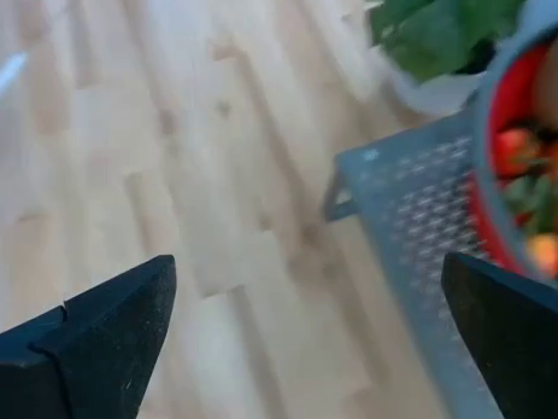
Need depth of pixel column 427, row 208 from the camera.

27.1 centimeters

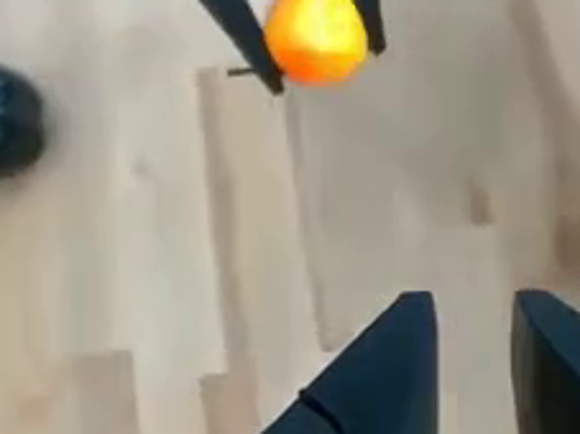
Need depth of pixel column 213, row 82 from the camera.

43.3 centimeters

